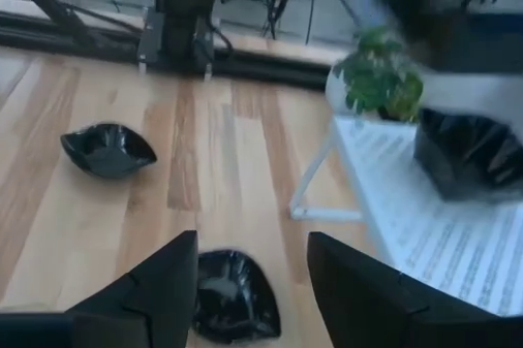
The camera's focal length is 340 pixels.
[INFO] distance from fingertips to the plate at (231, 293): 0.207 m
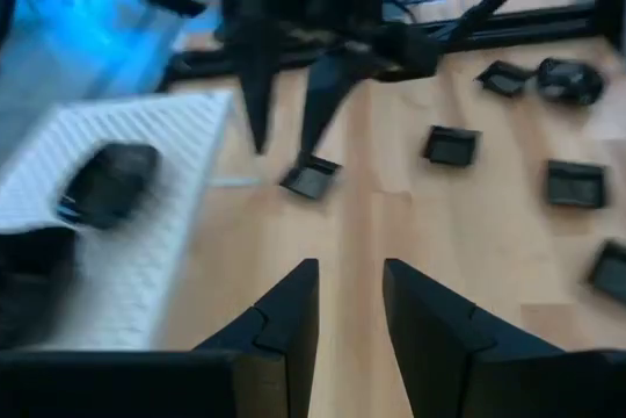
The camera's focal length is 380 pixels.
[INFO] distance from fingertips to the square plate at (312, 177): 0.382 m
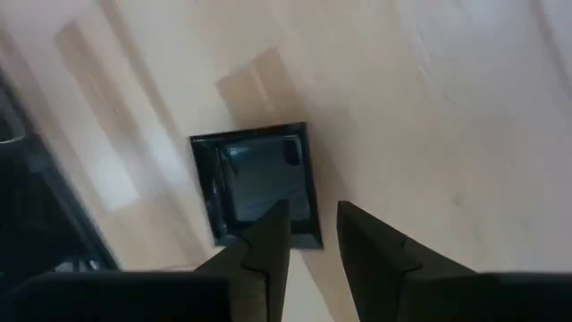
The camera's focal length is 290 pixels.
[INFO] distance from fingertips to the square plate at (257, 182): 0.050 m
